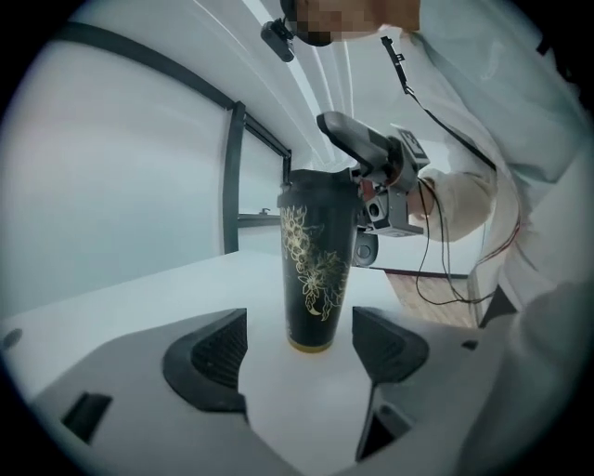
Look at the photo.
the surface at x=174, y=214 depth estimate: 60.0 cm
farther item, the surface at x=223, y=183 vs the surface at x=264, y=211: the surface at x=264, y=211
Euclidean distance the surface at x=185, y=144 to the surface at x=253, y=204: 74.3 cm
